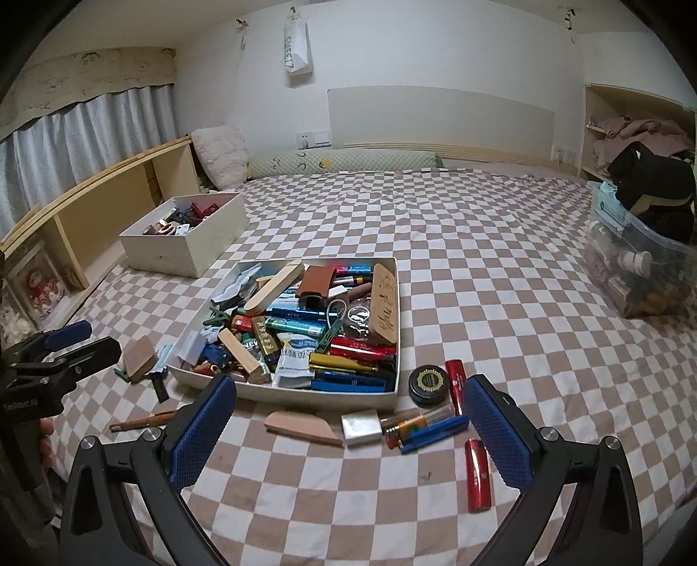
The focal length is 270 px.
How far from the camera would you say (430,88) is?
91.0cm

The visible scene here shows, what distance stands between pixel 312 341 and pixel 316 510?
20.3cm

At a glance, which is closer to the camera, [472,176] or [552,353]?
[552,353]

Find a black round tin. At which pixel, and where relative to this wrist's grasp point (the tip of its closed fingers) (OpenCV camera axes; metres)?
[429, 385], offset (0.089, 0.062, 0.160)

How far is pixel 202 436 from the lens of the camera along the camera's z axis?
7.4cm

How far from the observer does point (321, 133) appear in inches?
44.02

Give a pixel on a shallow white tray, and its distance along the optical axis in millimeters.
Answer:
[305, 392], 264 millimeters

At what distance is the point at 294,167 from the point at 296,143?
0.182m

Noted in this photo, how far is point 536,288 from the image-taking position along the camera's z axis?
16.49 inches

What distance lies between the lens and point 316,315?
361 mm

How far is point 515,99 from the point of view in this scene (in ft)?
2.773

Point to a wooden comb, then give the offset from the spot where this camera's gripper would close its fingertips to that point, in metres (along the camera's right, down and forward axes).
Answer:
[305,429], offset (-0.050, 0.102, 0.133)

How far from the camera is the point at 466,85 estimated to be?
2.840 ft

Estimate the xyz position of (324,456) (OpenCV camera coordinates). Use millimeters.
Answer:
(-28, 165, 248)

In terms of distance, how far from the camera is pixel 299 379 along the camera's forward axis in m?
0.288

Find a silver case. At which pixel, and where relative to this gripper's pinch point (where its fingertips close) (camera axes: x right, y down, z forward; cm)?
(359, 429), offset (0.8, 9.8, 12.7)

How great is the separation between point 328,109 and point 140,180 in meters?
0.940

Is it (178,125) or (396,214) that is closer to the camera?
(396,214)

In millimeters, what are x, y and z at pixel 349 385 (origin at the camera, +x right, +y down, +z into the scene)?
(-2, 94, 284)

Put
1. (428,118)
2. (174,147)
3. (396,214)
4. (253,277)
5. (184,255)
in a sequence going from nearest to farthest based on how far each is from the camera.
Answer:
(253,277), (184,255), (396,214), (174,147), (428,118)

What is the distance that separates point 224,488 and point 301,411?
0.436ft
